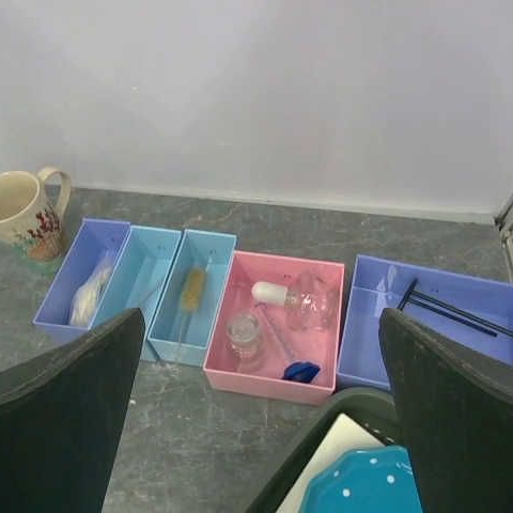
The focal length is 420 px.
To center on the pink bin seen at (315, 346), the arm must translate right.
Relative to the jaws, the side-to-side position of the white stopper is eight millimetres right.
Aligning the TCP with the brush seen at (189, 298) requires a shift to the left.
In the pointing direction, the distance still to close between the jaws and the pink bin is one hundred eighty-nine millimetres.
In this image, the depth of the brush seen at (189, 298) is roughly five hundred fifty-two millimetres.
